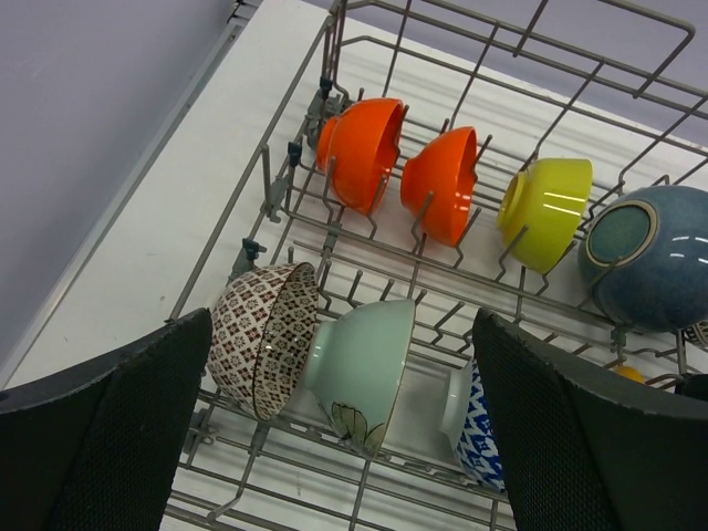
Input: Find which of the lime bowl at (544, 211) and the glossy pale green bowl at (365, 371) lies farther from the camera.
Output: the lime bowl
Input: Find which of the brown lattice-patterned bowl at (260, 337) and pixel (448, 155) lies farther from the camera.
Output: pixel (448, 155)
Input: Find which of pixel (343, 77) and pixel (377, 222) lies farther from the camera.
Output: pixel (343, 77)
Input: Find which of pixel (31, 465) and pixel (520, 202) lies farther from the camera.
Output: pixel (520, 202)
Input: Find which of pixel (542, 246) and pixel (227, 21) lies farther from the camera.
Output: pixel (227, 21)
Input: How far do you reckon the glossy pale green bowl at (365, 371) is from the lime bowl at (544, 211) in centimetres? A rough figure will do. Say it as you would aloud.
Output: twenty-two centimetres
